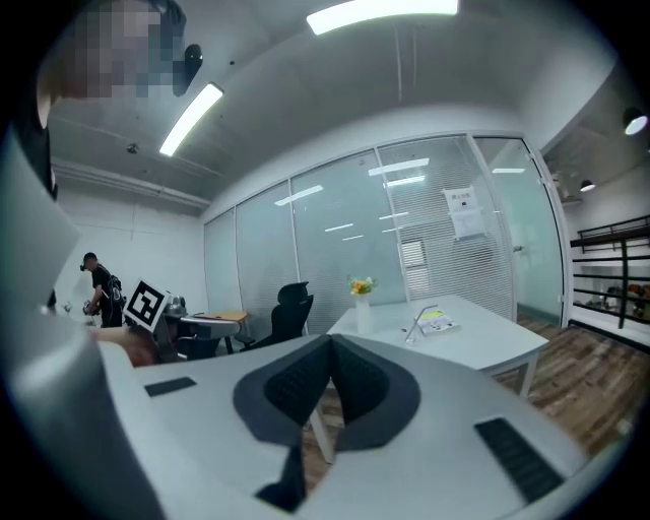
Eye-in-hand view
Is point (199, 297) more distant from the camera than 500cm? Write 1 for yes and 0 for no.
Answer: 0
Estimate the distance from the camera to point (437, 248).
Answer: 121cm
Distance of point (198, 325) from the lens?
Answer: 19cm
Quick one: how much further out is point (210, 150) than point (440, 135)?
Answer: 97cm
Give an estimate of the distance between point (199, 297) and point (282, 319).
Answer: 240cm
Depth estimate for point (355, 323), please.
Answer: 101cm
Estimate how far from the lens point (282, 319) is.
Answer: 112cm
